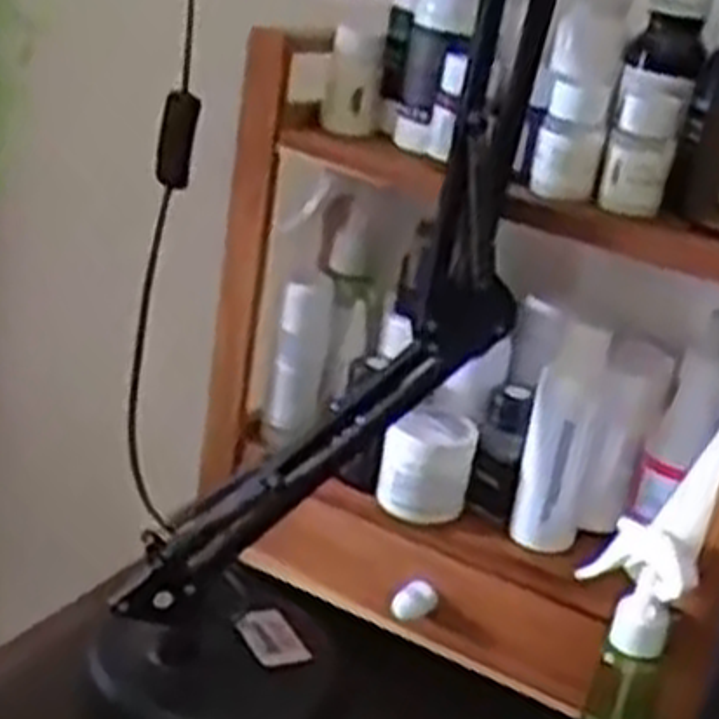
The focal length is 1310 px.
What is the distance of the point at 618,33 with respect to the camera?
2.143 ft

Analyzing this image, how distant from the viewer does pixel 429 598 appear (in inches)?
28.39

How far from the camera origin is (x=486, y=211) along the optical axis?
2.104ft

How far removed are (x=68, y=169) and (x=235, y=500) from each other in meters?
0.369

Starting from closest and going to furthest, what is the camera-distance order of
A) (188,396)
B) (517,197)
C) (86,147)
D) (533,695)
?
(517,197)
(533,695)
(188,396)
(86,147)

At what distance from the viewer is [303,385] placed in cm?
75.2

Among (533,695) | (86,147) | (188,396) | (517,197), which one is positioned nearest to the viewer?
(517,197)

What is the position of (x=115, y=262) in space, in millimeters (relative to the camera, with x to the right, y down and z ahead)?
(-179, -71, 967)

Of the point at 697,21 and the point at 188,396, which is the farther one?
the point at 188,396

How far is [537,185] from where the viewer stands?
2.172 ft

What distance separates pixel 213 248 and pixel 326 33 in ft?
0.498

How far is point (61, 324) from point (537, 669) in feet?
1.592

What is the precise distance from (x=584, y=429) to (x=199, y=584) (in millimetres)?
222

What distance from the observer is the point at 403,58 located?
0.706 m

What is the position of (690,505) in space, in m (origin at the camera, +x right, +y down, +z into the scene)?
(0.166, 0.074, 0.657)

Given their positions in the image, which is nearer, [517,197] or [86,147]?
[517,197]

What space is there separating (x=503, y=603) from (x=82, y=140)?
44.8cm

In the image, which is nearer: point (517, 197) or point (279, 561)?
point (517, 197)

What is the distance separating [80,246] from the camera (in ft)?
3.186

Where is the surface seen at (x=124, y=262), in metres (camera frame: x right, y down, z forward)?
(-0.172, -0.071, 0.962)

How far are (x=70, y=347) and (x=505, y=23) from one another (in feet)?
1.689

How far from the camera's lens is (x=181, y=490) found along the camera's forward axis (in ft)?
2.655

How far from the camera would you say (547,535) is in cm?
70.0
